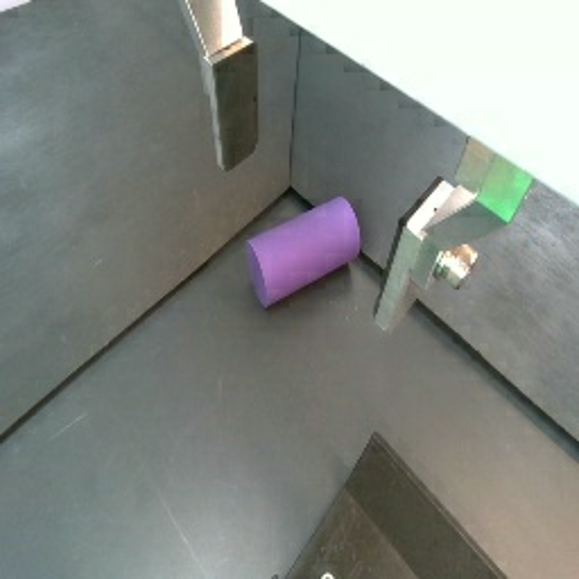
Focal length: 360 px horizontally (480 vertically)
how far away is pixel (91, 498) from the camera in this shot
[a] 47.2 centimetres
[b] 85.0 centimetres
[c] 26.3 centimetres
c
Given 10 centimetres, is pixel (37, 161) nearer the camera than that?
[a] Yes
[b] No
b
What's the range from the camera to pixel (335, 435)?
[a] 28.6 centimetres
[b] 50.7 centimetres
a
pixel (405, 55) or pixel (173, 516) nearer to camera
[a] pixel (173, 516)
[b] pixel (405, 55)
b
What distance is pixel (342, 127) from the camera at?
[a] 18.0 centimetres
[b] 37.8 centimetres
b
